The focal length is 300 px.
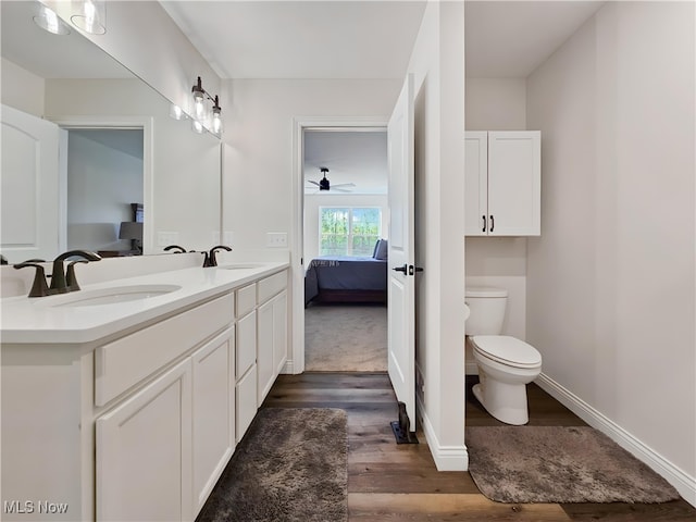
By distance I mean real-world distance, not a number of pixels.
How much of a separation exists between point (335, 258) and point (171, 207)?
12.5 feet

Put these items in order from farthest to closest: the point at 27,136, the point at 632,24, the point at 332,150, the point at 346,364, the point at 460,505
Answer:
the point at 332,150 → the point at 346,364 → the point at 632,24 → the point at 460,505 → the point at 27,136

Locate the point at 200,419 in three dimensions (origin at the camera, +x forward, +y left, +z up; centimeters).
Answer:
(104, 50, -54)

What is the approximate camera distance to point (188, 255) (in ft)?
6.92

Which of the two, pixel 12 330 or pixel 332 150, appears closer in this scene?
pixel 12 330

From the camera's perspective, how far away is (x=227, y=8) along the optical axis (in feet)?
5.81

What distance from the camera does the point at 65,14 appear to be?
122cm

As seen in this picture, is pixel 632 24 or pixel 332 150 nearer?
pixel 632 24

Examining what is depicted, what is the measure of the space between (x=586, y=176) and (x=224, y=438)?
2.39 meters

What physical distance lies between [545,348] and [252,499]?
2.11 meters

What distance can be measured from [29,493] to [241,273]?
1.09m

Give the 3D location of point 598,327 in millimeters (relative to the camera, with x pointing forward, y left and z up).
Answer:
(1777, -1465, -391)

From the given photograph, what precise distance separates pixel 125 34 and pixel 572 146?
8.63 ft

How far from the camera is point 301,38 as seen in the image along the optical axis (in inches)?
79.2

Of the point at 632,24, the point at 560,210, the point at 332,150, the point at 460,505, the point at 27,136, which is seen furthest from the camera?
the point at 332,150

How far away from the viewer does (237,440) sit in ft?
4.52

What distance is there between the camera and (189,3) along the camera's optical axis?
175 cm

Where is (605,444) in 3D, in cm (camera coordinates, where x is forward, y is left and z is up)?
(160, -136, -97)

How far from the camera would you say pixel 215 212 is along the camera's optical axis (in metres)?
2.45

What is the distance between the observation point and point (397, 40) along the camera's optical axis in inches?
79.7

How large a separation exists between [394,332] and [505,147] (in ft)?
4.96

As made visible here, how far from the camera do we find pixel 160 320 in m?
0.83

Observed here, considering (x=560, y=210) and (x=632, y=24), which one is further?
(x=560, y=210)
